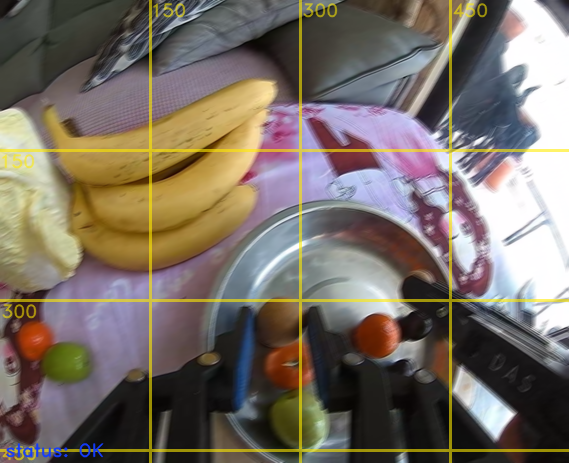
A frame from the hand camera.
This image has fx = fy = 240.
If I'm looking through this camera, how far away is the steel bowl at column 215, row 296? 6.1 inches
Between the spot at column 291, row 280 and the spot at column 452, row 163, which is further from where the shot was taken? the spot at column 452, row 163
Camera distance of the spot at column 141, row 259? 6.7 inches
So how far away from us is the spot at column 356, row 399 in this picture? 2.4 inches
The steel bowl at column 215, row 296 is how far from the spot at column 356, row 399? 4.7 inches
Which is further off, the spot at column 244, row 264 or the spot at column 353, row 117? the spot at column 353, row 117
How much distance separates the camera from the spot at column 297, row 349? 6.0 inches
